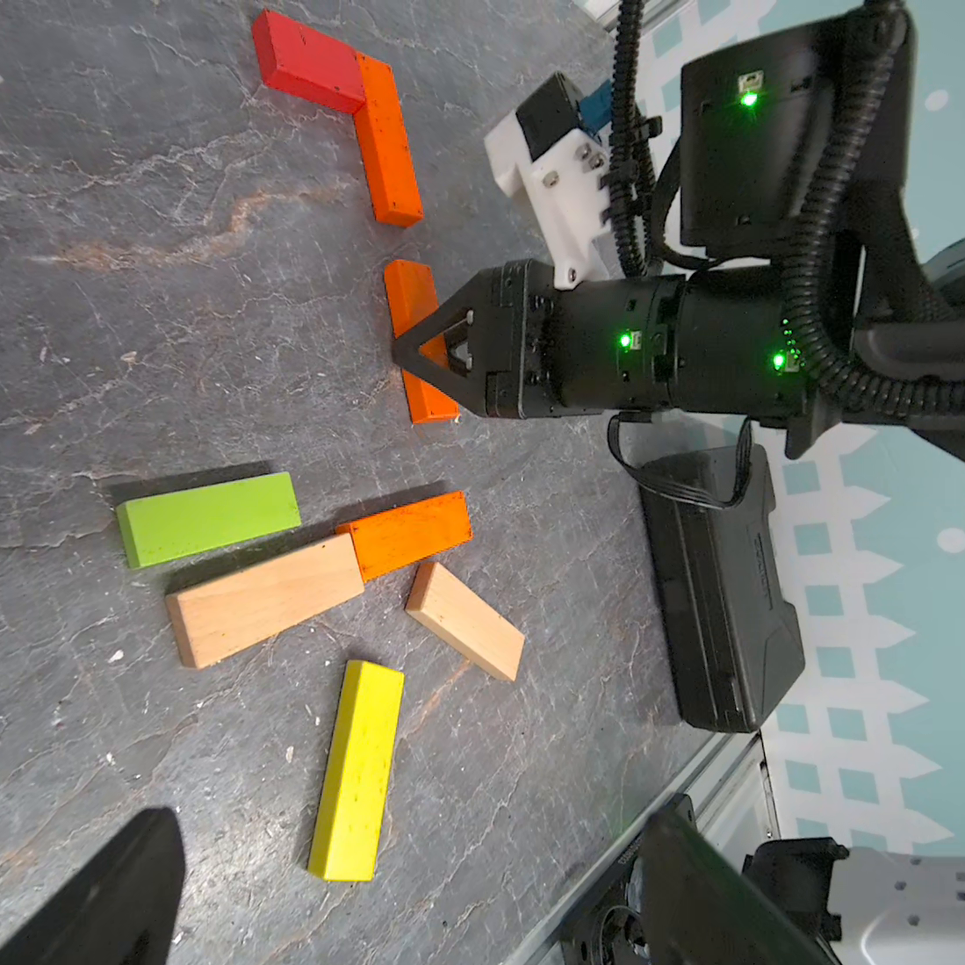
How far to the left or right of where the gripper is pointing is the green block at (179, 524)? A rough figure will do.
9 centimetres left
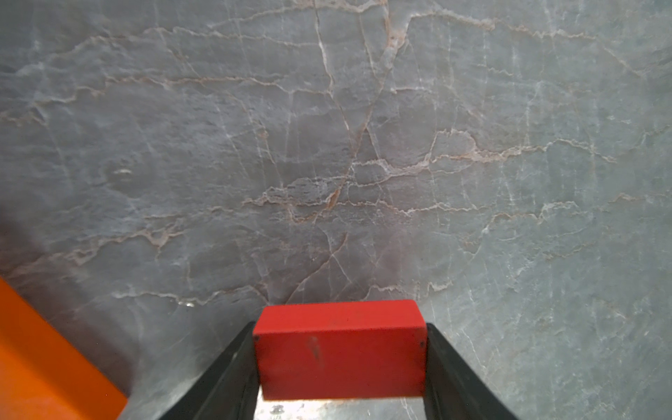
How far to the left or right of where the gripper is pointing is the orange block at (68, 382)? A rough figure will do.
8 centimetres left
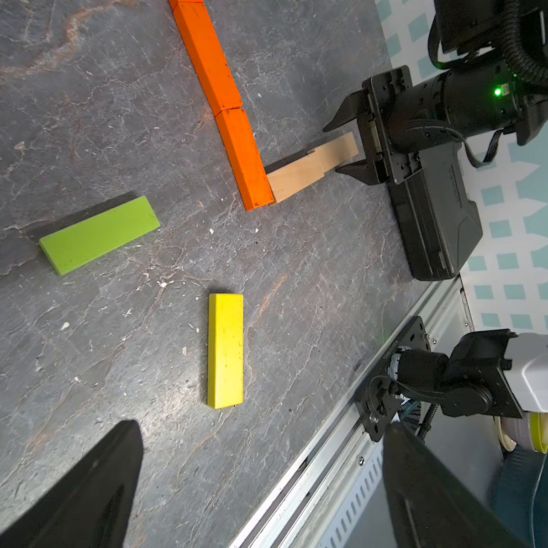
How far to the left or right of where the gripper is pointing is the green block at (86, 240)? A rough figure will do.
11 centimetres left
